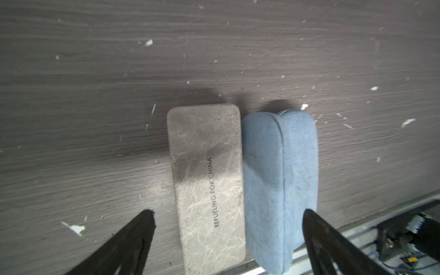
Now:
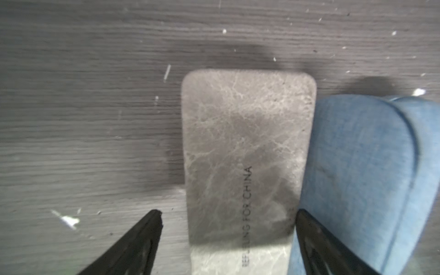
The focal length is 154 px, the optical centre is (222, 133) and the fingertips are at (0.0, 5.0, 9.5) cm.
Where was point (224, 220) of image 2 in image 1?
[199, 194]
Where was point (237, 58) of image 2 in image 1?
[197, 96]
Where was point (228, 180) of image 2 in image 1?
[199, 167]
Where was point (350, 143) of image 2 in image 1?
[259, 136]
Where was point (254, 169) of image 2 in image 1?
[213, 159]
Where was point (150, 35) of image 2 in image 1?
[141, 88]
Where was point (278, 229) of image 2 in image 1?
[233, 196]
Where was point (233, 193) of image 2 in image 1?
[203, 176]
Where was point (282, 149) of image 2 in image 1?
[227, 145]
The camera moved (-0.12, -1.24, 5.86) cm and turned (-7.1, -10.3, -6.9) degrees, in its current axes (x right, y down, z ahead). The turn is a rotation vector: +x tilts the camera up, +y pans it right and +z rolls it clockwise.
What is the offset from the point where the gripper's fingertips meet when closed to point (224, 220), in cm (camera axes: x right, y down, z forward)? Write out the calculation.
Same point in image 1: (199, 194)
Lens distortion: small
Without the rotation = (199, 194) rotated by (7.1, 10.3, 6.9) degrees = (222, 171)
Parallax in y = 171 - 220 = -49 px
Pixels from centre = 171 - 133 = 38 px
Depth = (focal length * move down - pixels from centre * move ahead) / parallax = (154 * (-1.24) - 38 * 5.86) / (-49) = (-190.96 - 222.68) / (-49) = -413.64 / (-49) = 8.4 cm
Right of the camera: about 0.1 cm
Down from the camera: about 4.5 cm
From the fingertips = (right, down, depth) - fingertips = (0.1, 4.5, 8.4) - (0.0, 5.0, 9.5) = (0.1, -0.5, -1.1) cm
Between the fingers? yes
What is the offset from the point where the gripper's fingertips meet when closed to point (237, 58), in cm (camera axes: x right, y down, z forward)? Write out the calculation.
Same point in image 1: (197, 96)
Lens distortion: small
Without the rotation = (197, 96) rotated by (7.1, 10.3, 6.9) degrees = (230, 74)
Parallax in y = 74 - 58 = 16 px
Pixels from centre = 74 - 133 = -59 px
Depth = (focal length * move down - pixels from centre * move ahead) / parallax = (154 * (-1.24) - (-59) * 5.86) / 16 = (-190.96 - (-345.74)) / 16 = 154.78 / 16 = 9.7 cm
Right of the camera: about 1.0 cm
Down from the camera: about -4.4 cm
From the fingertips = (right, down, depth) - fingertips = (1.0, -4.4, 9.7) - (0.0, 5.0, 9.5) = (1.0, -9.4, 0.2) cm
Between the fingers? no
